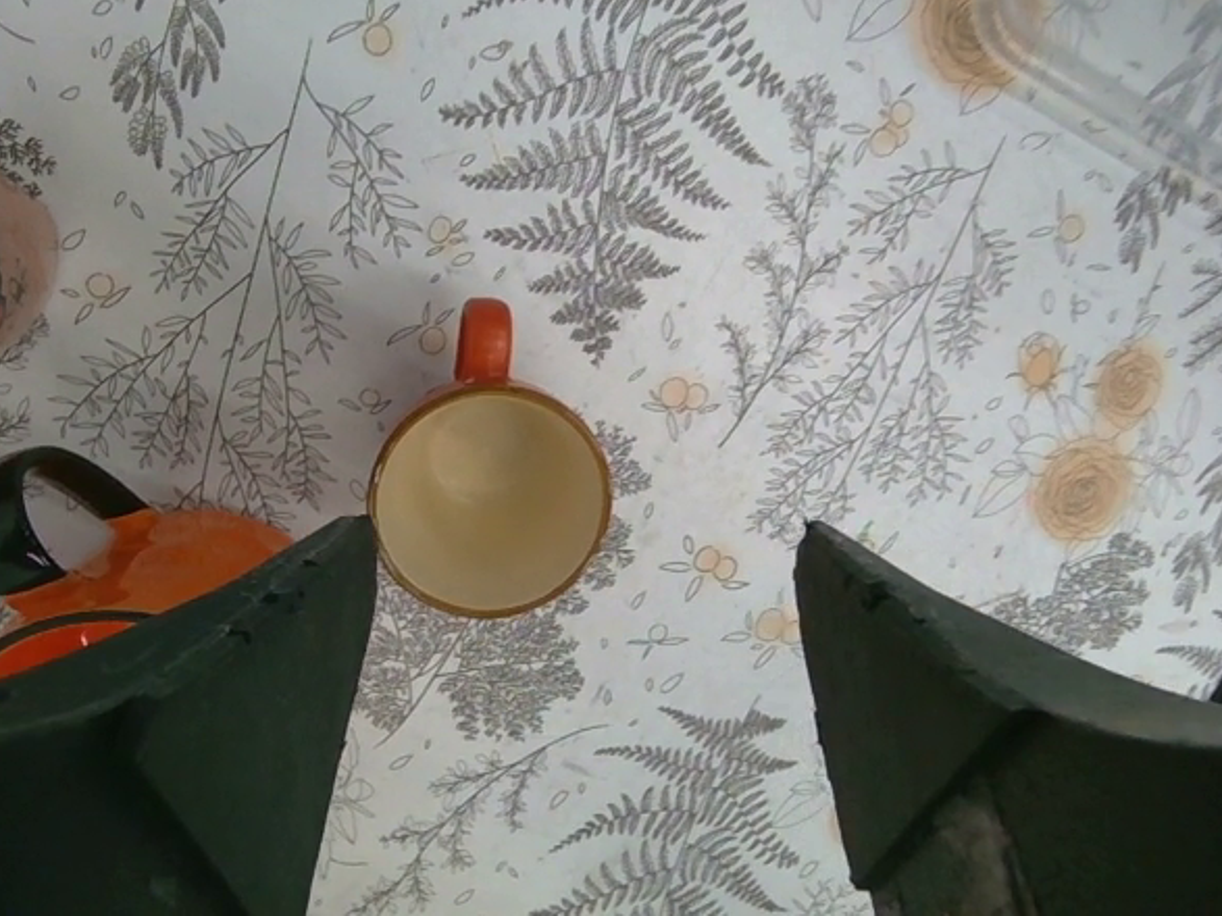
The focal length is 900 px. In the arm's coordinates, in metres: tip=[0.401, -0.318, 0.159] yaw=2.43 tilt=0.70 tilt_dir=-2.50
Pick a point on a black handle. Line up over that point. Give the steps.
Black handle: at (9, 556)
Going straight down, the gripper lands at: (524, 430)
Gap right in the image ≈ -0.119 m
Gap up in the image ≈ -0.021 m
Image right, in the arm's axes = (cos(yaw), sin(yaw)) = (cos(2.43), sin(2.43)) = (-0.757, 0.653)
Image up, in the arm's axes = (-sin(yaw), cos(yaw)) = (-0.653, -0.757)
Move = gap right · image right + gap up · image up = -0.119 · (-0.757, 0.653) + (-0.021) · (-0.653, -0.757) = (0.104, -0.062) m
Target = tip + move = (0.401, -0.318) + (0.104, -0.062) = (0.505, -0.380) m
Distance to move = √(0.104² + (-0.062)²) = 0.121 m
Lined up before moving (within 0.02 m)? 0.121 ≥ 0.02, so no
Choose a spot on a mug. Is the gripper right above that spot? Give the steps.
Mug: at (488, 484)
Going straight down, the gripper lands at: (524, 430)
Gap right in the image ≈ -0.010 m
Gap up in the image ≈ -0.016 m
Image right, in the arm's axes = (cos(yaw), sin(yaw)) = (cos(2.43), sin(2.43)) = (-0.757, 0.653)
Image up, in the arm's axes = (-sin(yaw), cos(yaw)) = (-0.653, -0.757)
Move = gap right · image right + gap up · image up = -0.010 · (-0.757, 0.653) + (-0.016) · (-0.653, -0.757) = (0.018, 0.006) m
Target = tip + move = (0.401, -0.318) + (0.018, 0.006) = (0.419, -0.312) m
Distance to move = √(0.018² + 0.006²) = 0.019 m
Lined up (within 0.02 m)? 0.019 < 0.02, so yes
